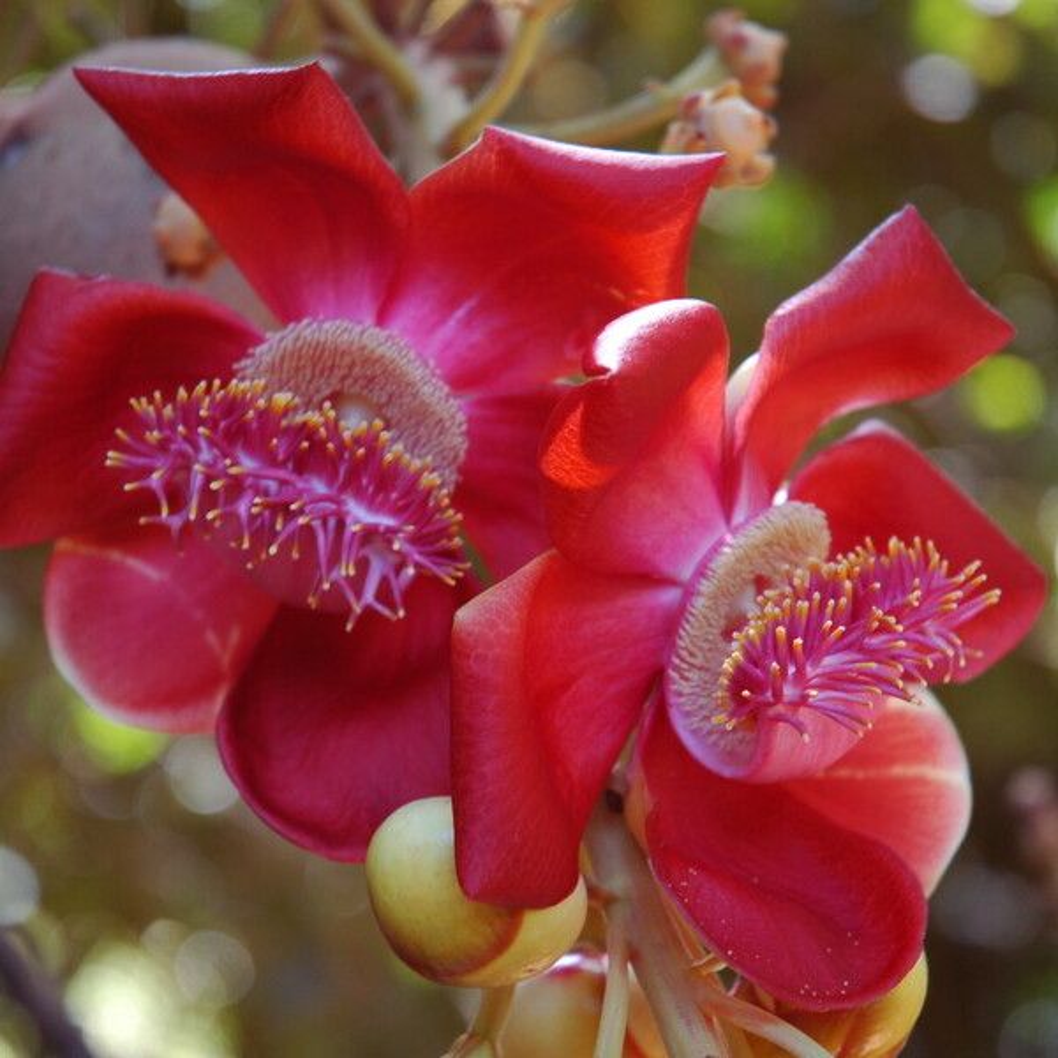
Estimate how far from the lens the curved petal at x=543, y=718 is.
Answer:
Roughly 13.5 inches from the viewpoint.
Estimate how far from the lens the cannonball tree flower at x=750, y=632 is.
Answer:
Roughly 13.9 inches from the viewpoint.
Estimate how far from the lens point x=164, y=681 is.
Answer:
Roughly 15.6 inches from the viewpoint.
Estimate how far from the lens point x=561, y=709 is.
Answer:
Roughly 13.7 inches from the viewpoint.
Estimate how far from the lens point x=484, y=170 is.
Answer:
Roughly 14.1 inches from the viewpoint.
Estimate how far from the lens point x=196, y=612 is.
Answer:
Roughly 15.4 inches from the viewpoint.
